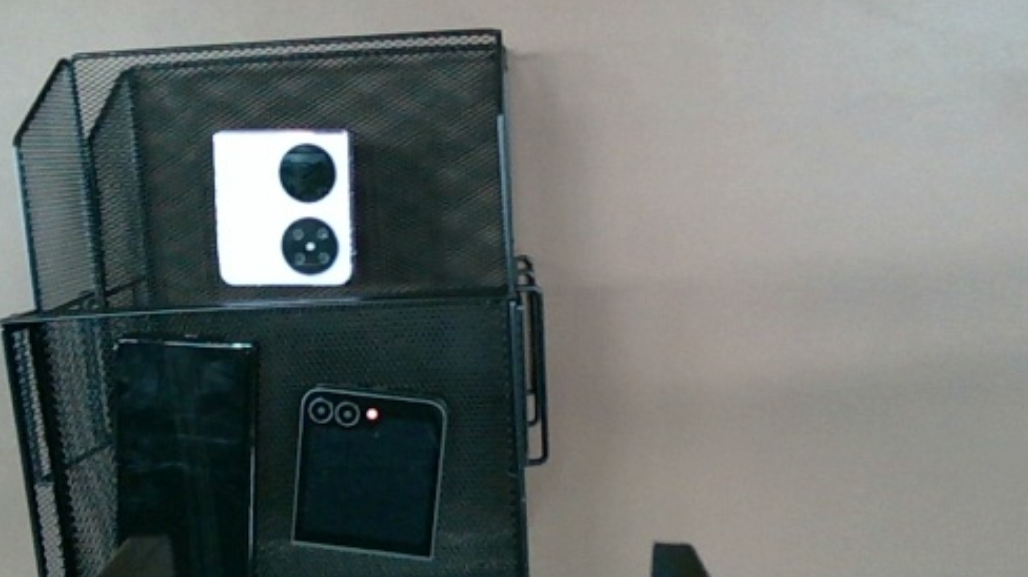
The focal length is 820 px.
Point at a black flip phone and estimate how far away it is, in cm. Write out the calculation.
Pixel: (184, 394)
Edge pixels: (119, 486), (251, 486)
Size in pixels = 251 - 119 = 132 px
Actual size ≈ 6.9 cm
Distance from the camera = focal length · actual size / size in pixels = 820 · 6.9 / 132 = 42.9 cm
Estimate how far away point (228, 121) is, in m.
0.520
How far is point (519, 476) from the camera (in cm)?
40.7
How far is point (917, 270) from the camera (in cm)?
51.7
